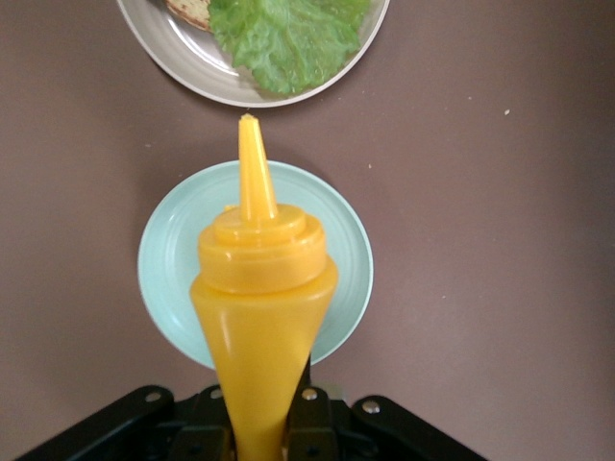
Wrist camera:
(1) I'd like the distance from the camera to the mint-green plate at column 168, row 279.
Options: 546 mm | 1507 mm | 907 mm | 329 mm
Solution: 329 mm
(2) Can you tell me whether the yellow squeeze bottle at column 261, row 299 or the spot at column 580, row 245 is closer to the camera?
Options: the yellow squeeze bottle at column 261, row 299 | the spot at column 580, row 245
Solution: the yellow squeeze bottle at column 261, row 299
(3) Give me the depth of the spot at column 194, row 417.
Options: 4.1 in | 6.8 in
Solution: 4.1 in
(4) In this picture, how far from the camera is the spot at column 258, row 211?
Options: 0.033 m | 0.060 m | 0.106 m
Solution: 0.106 m
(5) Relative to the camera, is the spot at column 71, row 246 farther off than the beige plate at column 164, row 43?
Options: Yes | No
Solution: Yes
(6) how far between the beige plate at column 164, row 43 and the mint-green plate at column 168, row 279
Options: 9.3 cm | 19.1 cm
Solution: 19.1 cm
